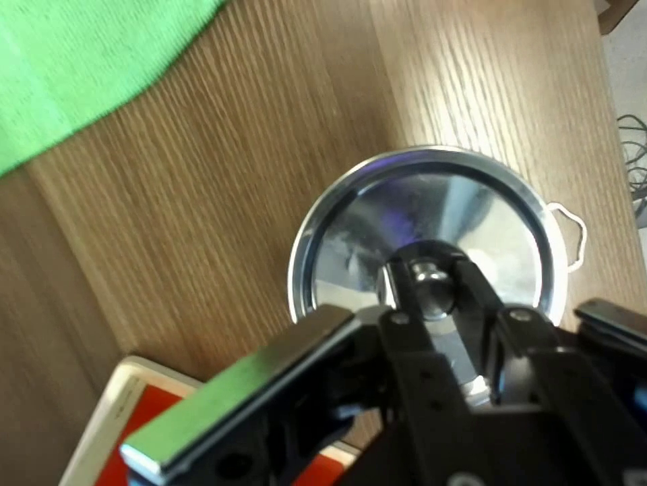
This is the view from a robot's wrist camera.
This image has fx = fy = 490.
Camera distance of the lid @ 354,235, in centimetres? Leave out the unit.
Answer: 17.4
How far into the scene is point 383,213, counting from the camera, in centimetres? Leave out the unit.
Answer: 17.3
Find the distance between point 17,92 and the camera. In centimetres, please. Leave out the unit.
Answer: 23.9
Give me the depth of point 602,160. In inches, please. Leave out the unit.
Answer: 10.0
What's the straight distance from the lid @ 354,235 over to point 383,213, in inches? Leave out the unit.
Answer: 0.5
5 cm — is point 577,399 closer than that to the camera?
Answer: nope
